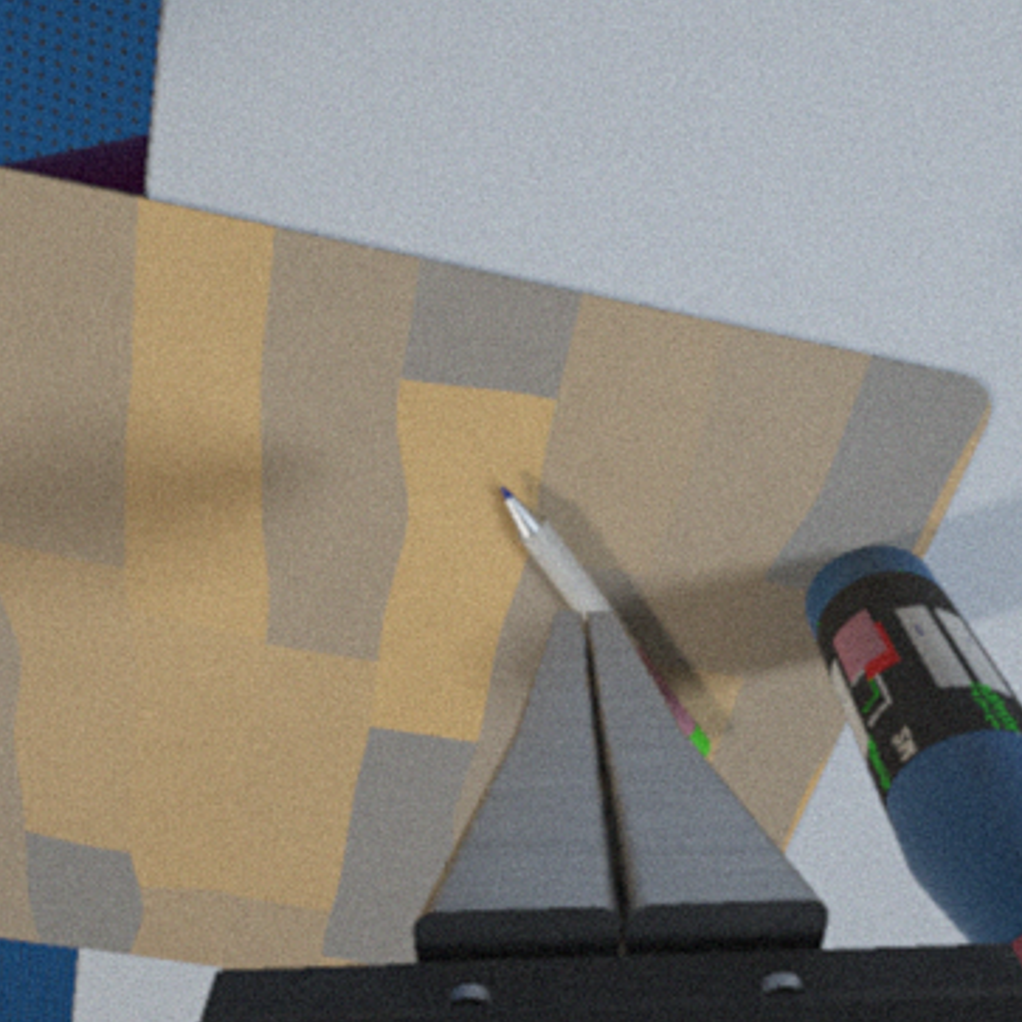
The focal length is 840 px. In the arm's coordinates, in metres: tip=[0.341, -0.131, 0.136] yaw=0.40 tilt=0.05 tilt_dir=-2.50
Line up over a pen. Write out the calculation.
Pen: at (587, 598)
Going straight down, the gripper lands at: (579, 424)
Gap right in the picture ≈ 0.003 m
Gap up in the picture ≈ -0.057 m
Picture right, in the arm's axes = (cos(yaw), sin(yaw)) = (cos(0.40), sin(0.40)) = (0.921, 0.389)
Picture up, in the arm's axes = (-sin(yaw), cos(yaw)) = (-0.389, 0.921)
Move = gap right * picture right + gap up * picture up = 0.003 * (0.921, 0.389) + (-0.057) * (-0.389, 0.921) = (0.025, -0.051) m
Target = tip + move = (0.341, -0.131) + (0.025, -0.051) = (0.366, -0.182) m
Length of the move = sqrt(0.025^2 + (-0.051)^2) = 0.057 m
Lined up before the move (within 0.02 m)? 0.057 >= 0.02, so no
